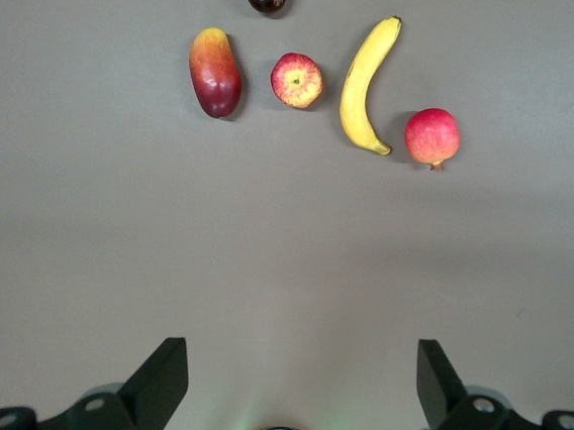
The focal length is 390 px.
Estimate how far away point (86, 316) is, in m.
0.670
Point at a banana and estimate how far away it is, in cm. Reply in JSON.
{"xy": [371, 54], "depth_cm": 53.7}
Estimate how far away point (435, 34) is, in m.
0.568
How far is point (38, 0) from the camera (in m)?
0.568
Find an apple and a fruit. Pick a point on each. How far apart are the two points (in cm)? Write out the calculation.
Apple: pixel (297, 81), depth ≈ 52.6 cm
Fruit: pixel (212, 62), depth ≈ 53.0 cm
Gap in the image plane ≈ 11.9 cm
Depth gap = 53.0 − 52.6 = 0.4 cm
Distance = √(gap in the image plane² + depth gap²) = √(11.9² + 0.4²) = 11.9 cm
